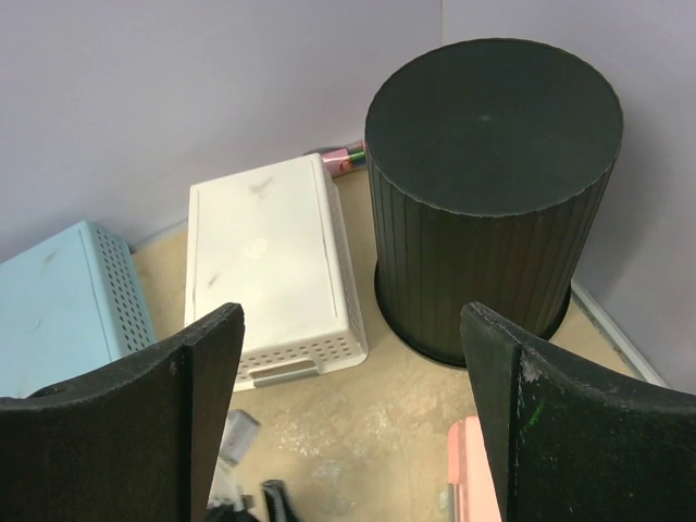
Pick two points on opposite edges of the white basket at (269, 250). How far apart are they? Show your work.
Actual size ≈ 28.4 cm
Edge pixels: (246, 171), (284, 380)
Apparent size = √((284 - 246)² + (380 - 171)²) = 212 px
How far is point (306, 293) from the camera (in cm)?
48.2
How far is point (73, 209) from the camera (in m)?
0.605
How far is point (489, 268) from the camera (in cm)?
32.0
